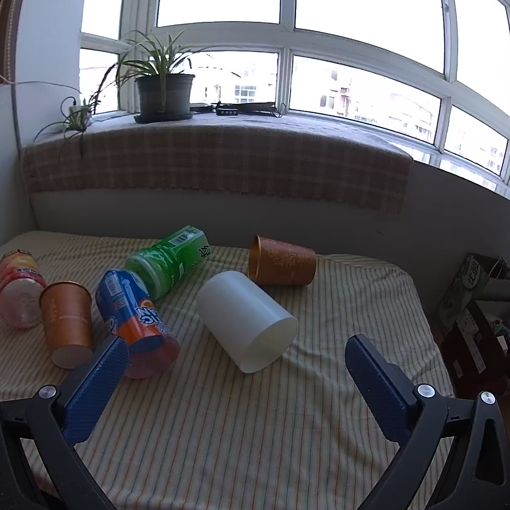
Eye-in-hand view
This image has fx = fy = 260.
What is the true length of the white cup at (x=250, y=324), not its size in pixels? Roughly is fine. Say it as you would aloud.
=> eleven centimetres
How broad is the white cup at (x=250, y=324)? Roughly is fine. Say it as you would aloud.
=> seven centimetres
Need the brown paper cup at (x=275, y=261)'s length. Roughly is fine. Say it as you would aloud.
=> ten centimetres
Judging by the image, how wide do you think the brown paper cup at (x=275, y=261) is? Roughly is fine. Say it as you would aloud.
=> six centimetres
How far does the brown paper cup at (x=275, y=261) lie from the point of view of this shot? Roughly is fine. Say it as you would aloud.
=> thirty-two centimetres
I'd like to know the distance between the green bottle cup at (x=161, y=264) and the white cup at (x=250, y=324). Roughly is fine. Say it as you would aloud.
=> fourteen centimetres
